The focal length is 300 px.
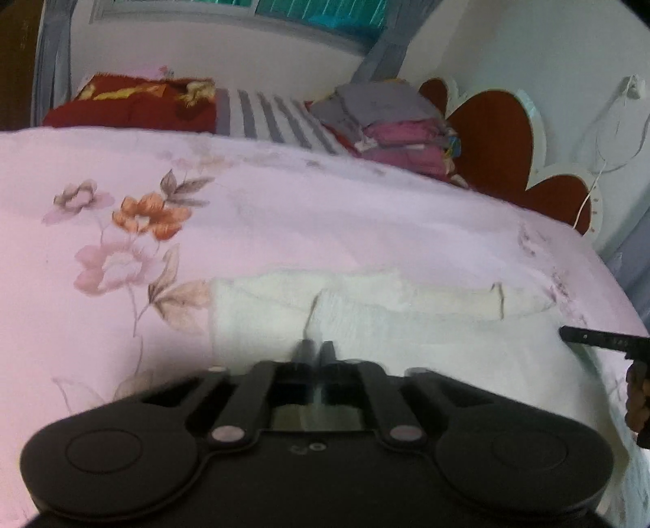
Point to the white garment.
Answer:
(366, 317)

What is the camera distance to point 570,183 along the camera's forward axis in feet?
2.820

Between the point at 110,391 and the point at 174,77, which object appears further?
the point at 174,77

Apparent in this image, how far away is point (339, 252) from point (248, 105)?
130.7 centimetres

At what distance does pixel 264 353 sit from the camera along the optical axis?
15.4 centimetres

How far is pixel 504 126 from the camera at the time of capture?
3.657 ft

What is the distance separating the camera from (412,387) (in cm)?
8.7

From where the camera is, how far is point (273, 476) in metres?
0.048

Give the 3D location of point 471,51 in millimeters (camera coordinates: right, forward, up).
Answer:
(916, 1268, 1350)

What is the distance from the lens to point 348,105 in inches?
51.24

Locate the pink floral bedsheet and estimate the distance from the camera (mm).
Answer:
(284,211), 243 mm

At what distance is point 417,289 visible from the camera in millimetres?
237

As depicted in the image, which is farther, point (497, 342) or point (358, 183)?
point (358, 183)

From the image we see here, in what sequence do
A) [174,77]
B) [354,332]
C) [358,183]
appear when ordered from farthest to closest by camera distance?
[174,77]
[358,183]
[354,332]

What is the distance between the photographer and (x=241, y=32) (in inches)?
45.19

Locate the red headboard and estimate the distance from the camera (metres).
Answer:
[488,134], 1.208 metres

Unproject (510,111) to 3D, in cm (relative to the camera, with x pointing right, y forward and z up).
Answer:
(91.1, 106.5, 78.1)

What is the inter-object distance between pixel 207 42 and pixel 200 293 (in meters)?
1.621

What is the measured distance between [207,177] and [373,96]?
138.0 centimetres

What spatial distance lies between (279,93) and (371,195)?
1.514m
